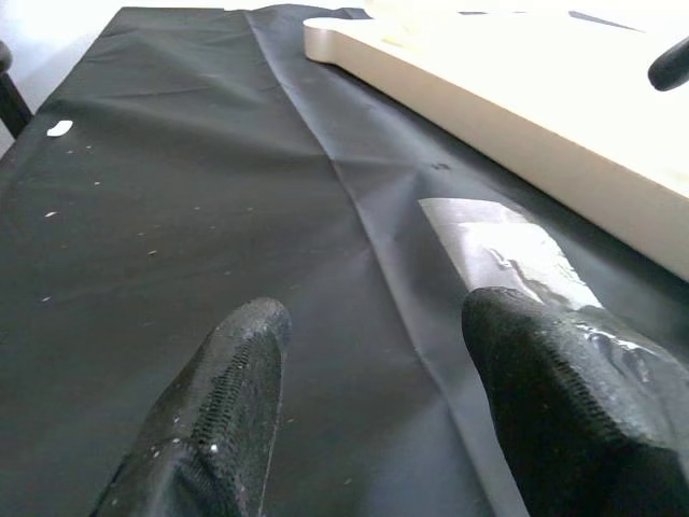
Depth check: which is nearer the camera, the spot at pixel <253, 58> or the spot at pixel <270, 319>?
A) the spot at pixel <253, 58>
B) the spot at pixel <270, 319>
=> B
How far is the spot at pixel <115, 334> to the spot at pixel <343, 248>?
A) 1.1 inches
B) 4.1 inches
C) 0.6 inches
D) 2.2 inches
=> B
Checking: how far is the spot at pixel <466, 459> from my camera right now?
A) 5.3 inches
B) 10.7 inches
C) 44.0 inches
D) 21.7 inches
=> A
